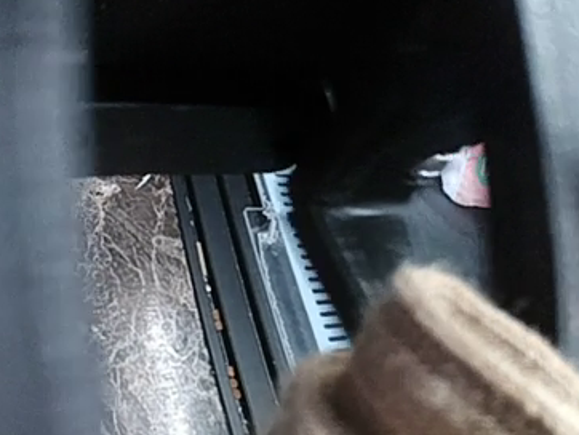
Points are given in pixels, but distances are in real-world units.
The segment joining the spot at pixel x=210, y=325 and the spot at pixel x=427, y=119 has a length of 344 mm.
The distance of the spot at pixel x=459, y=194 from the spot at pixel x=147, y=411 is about 424 mm.
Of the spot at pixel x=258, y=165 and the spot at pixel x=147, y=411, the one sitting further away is the spot at pixel x=147, y=411.
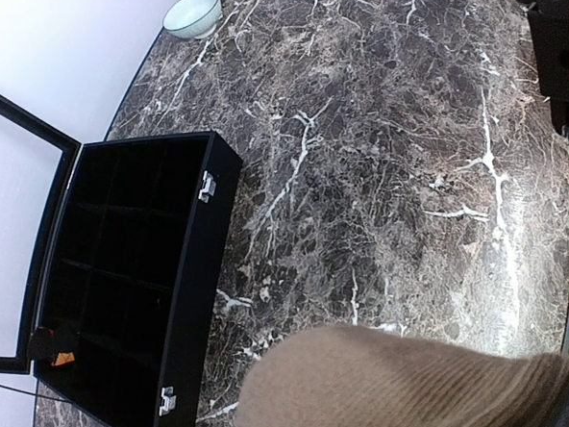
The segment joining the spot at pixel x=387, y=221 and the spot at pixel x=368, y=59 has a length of 230 mm.
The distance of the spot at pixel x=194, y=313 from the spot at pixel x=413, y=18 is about 495 mm.
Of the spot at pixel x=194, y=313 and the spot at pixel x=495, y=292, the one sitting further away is the spot at pixel x=194, y=313.
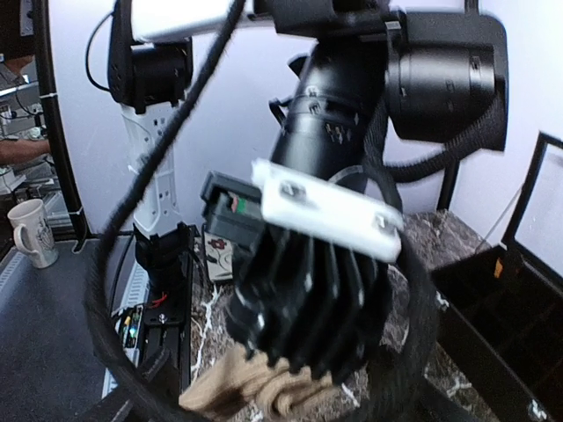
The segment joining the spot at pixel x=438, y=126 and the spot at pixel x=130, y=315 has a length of 510 mm.
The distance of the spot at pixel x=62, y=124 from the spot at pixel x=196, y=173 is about 334 mm.
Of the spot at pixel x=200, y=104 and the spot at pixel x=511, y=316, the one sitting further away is the spot at pixel x=200, y=104.
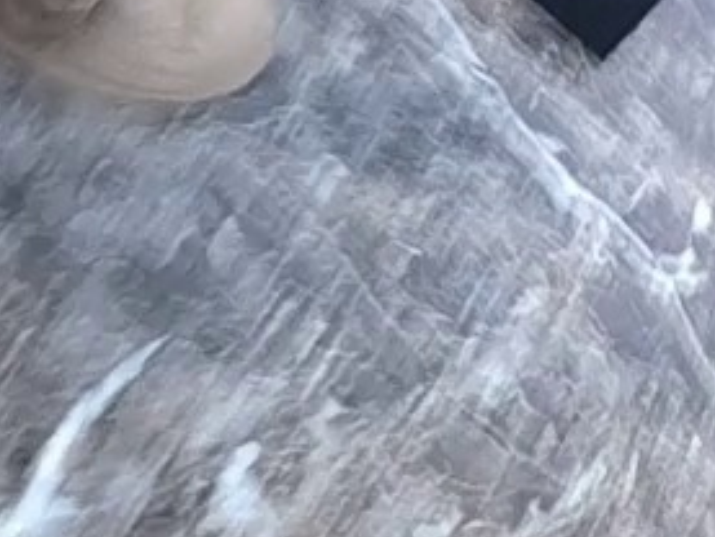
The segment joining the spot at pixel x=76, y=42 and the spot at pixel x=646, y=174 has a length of 205 mm.
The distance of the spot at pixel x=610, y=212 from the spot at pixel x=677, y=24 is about 156 mm.
